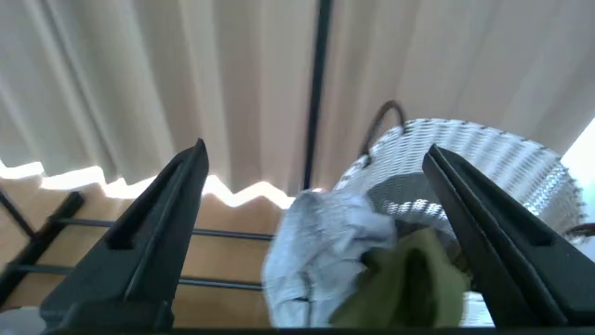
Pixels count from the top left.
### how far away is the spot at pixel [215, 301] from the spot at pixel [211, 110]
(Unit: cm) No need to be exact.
49

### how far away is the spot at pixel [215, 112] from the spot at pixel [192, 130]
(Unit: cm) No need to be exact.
11

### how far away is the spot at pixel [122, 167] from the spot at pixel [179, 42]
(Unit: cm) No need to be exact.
46

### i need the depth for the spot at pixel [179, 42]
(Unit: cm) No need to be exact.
72

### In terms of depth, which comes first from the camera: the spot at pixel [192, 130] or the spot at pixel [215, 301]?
spot at pixel [215, 301]

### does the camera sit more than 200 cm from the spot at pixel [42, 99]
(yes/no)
No.

